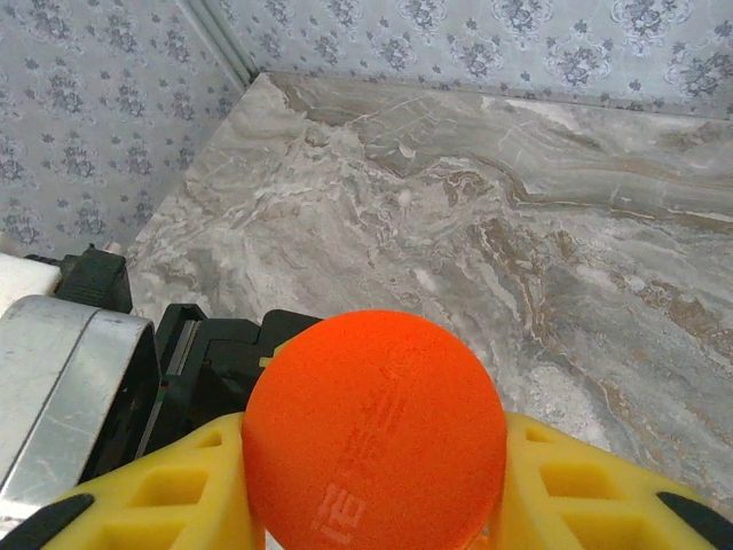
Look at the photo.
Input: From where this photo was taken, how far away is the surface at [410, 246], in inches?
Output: 19.0
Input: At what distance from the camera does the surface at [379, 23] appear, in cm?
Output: 56.0
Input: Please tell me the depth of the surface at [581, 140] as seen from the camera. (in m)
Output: 0.473
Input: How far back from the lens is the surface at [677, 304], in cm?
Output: 36.7
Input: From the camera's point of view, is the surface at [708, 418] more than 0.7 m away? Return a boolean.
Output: False
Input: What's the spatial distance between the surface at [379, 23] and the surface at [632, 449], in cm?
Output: 53.5
